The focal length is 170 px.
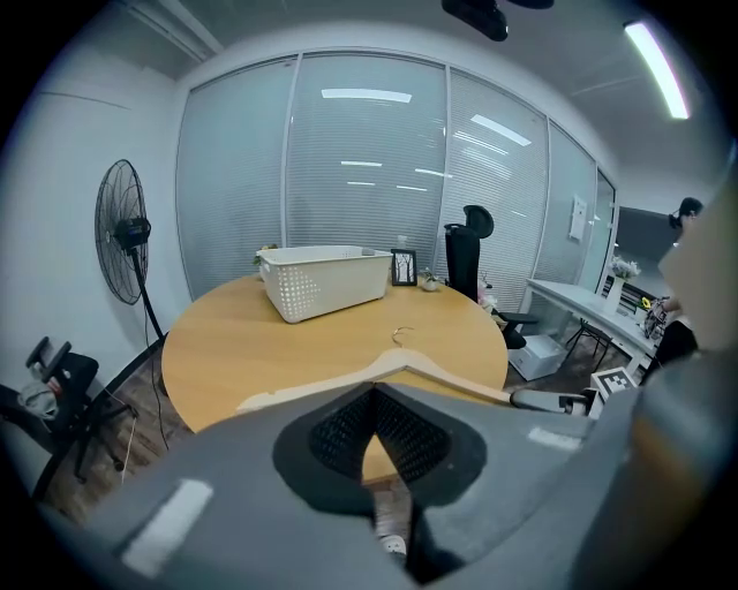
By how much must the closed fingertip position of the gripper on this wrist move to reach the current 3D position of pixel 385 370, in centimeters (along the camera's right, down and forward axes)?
(1.5, 6.1, 14.7)

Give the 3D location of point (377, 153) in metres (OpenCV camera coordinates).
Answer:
(0.041, -0.907, 0.918)

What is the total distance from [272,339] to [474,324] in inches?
19.37

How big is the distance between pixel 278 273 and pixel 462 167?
1.343m

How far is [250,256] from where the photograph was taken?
3.633 feet

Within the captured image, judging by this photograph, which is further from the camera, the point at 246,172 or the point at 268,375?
the point at 246,172

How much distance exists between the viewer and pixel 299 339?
0.325 metres

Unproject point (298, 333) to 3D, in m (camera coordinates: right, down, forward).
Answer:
(-0.151, 0.076, 0.342)

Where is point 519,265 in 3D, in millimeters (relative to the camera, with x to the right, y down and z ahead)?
(1304, -276, 1249)

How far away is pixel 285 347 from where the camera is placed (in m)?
0.297

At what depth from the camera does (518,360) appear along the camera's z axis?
45.41 inches

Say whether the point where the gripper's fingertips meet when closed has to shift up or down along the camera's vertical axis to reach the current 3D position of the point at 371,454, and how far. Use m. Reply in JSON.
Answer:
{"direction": "down", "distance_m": 0.114}

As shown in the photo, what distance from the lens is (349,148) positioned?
895 mm

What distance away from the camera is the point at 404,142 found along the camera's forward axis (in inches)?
35.12

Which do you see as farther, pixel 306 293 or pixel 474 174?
pixel 474 174

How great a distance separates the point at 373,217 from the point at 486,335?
0.970 meters

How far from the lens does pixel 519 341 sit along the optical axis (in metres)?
0.847

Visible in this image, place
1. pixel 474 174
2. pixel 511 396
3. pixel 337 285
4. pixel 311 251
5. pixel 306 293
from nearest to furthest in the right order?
pixel 511 396
pixel 306 293
pixel 337 285
pixel 311 251
pixel 474 174

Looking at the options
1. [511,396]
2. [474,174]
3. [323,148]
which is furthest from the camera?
[474,174]

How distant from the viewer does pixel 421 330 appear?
15.41 inches

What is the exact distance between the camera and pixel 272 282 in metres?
0.369

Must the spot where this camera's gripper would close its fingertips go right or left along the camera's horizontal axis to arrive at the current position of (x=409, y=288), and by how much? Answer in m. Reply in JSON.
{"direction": "right", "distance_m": 0.145}

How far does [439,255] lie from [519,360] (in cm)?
110.7

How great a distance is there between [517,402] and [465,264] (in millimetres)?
752

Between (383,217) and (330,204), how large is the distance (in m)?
0.354

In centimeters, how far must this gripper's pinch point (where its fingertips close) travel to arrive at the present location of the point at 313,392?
15.0
